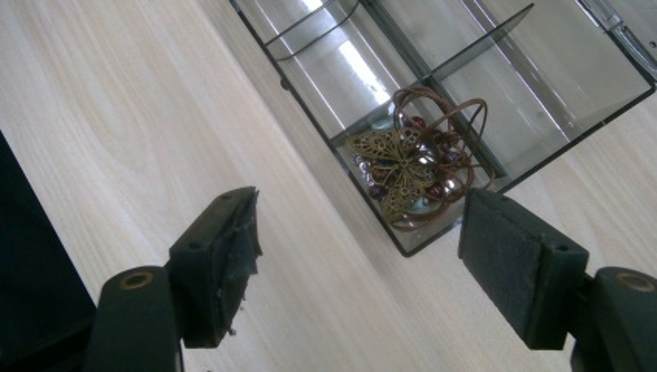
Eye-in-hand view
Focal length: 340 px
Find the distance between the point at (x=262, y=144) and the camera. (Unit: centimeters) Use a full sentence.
From where the picture was taken, the point at (x=262, y=144) is about 18.9cm away.
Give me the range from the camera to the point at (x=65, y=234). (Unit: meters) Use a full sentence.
The point at (x=65, y=234) has a depth from the camera of 0.193m.
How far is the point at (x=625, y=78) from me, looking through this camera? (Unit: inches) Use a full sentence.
The range from the camera to the point at (x=625, y=78) is 7.0in.
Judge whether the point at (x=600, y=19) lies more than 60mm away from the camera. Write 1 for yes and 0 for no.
1
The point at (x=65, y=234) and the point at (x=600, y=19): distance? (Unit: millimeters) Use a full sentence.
A string stretched from the point at (x=65, y=234) to the point at (x=600, y=19) would measure 289mm.
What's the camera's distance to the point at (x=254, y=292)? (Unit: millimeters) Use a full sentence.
The estimated depth of the point at (x=254, y=292) from the camera is 183mm.
